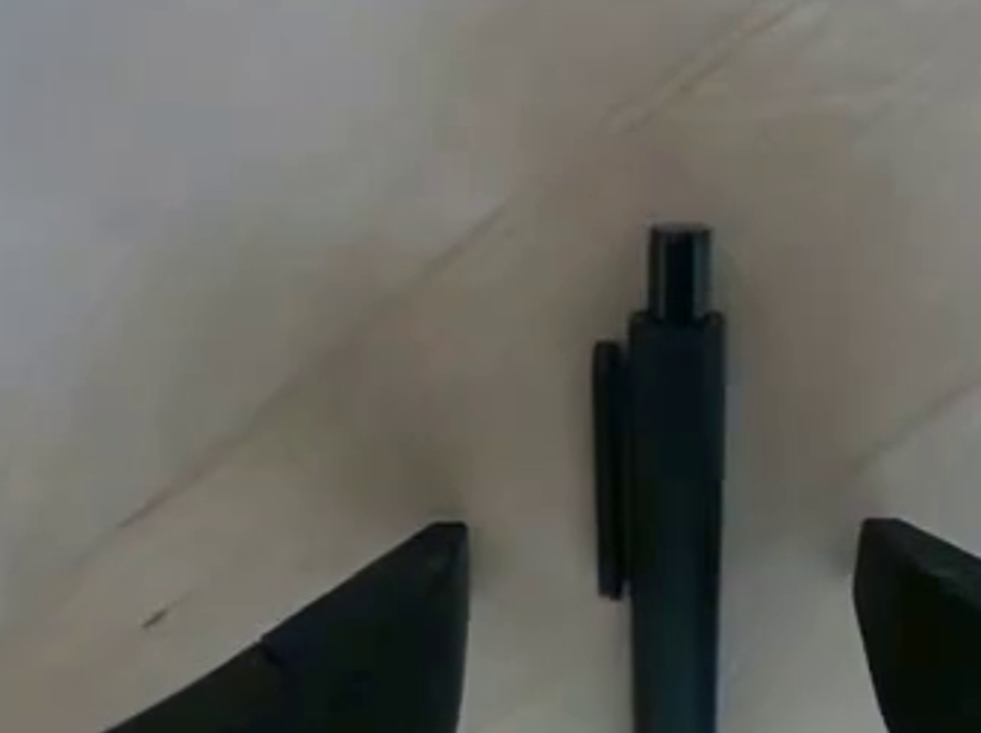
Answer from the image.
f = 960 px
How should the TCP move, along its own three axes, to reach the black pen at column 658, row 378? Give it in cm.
left by 0.1 cm, then up by 2.4 cm, then back by 0.2 cm
